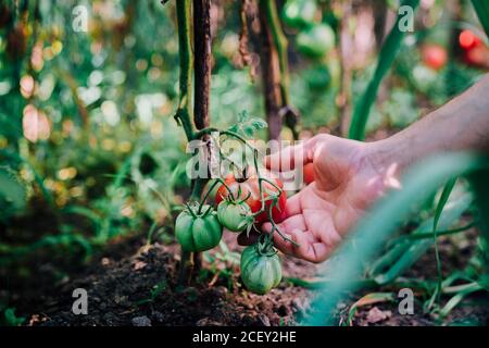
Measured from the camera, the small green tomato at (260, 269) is 74.8 cm away.
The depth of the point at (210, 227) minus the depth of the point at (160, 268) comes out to -14.9 cm.
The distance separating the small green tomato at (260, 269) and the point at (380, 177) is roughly 15.6 cm.
